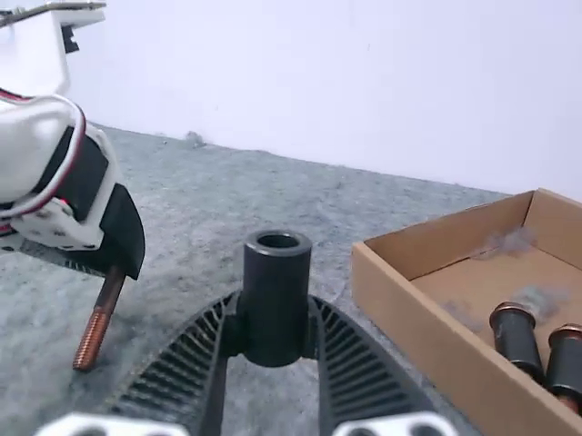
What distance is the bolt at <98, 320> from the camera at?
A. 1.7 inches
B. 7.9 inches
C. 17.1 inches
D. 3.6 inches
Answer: B
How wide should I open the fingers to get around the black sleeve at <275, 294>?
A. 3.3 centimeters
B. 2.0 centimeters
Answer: B
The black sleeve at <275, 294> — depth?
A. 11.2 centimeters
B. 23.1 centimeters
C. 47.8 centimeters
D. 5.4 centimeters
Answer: A
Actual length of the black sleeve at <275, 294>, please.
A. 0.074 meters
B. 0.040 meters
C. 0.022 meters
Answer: B
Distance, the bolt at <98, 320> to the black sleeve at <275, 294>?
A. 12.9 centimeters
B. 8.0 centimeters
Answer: A
